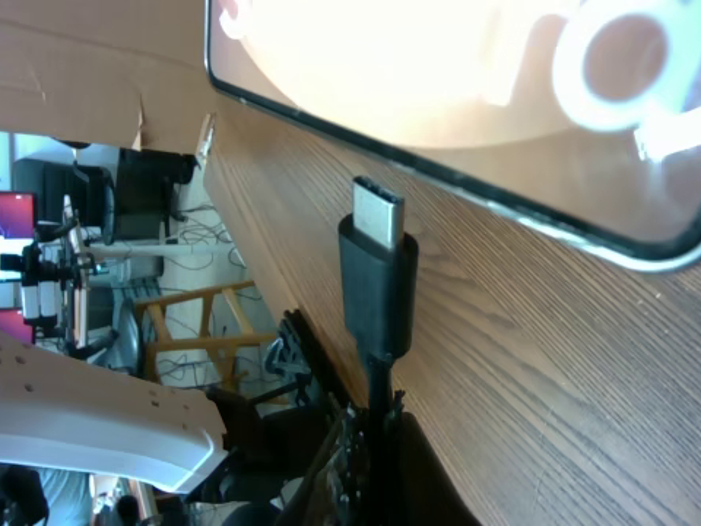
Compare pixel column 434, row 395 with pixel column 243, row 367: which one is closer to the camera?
In this photo, of pixel column 434, row 395 and pixel column 243, row 367, the one closer to the camera is pixel column 434, row 395.
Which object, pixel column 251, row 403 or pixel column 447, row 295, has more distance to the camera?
Depth comparison of pixel column 251, row 403 and pixel column 447, row 295: the farther is pixel column 251, row 403.
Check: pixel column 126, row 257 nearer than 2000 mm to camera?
nope
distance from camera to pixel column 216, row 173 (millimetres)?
From where the picture was taken, pixel column 216, row 173 is about 815 mm away.
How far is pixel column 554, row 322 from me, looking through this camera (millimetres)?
In this image, the depth of pixel column 554, row 322 is roughly 299 mm.
